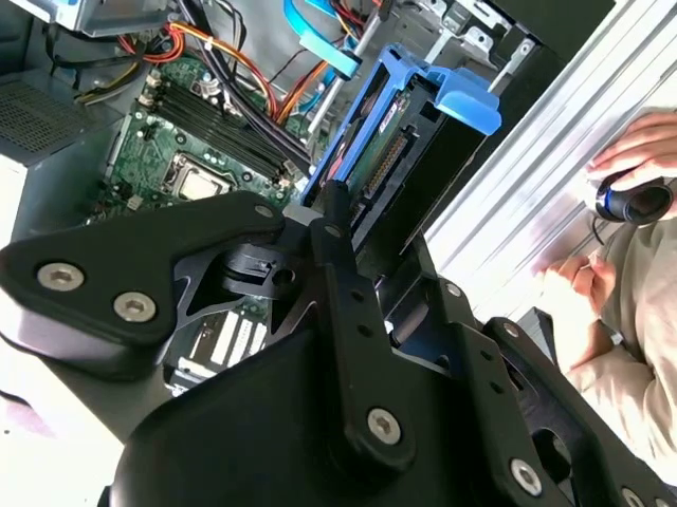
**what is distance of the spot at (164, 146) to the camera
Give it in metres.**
0.424 metres.

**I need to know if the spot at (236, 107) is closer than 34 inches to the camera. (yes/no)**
Yes.

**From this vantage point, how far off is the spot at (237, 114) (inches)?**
15.3 inches.

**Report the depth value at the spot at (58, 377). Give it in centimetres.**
6.2 centimetres.

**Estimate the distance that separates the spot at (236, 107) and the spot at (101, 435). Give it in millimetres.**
356 millimetres.

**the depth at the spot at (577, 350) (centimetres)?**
55.8 centimetres.

